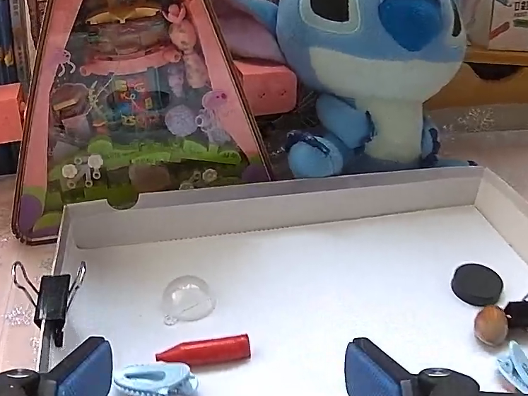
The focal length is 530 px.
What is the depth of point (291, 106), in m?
0.373
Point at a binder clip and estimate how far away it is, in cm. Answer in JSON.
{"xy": [52, 298], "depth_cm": 24.2}
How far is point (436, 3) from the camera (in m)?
0.311
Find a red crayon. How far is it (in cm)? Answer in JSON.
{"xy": [225, 349], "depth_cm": 24.9}
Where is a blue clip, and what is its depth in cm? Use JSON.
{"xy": [158, 381], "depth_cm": 22.7}
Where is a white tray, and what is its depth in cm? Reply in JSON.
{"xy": [307, 266], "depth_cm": 31.7}
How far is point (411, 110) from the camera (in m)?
0.358
